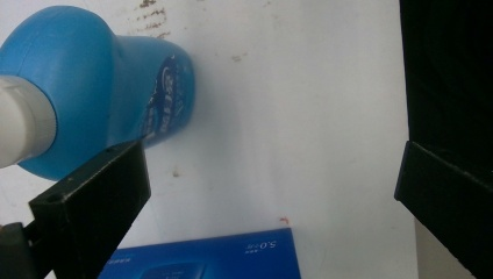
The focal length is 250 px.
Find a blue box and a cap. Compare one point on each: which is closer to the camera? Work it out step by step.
Blue box: at (256, 255), depth ≈ 25.7 cm
Cap: at (28, 119), depth ≈ 8.7 cm
Comparison: 8.7 < 25.7
Closer: cap
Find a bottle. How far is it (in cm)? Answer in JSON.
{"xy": [98, 86], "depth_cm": 11.2}
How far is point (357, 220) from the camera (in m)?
0.286
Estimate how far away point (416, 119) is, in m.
0.261
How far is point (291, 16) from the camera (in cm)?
24.4
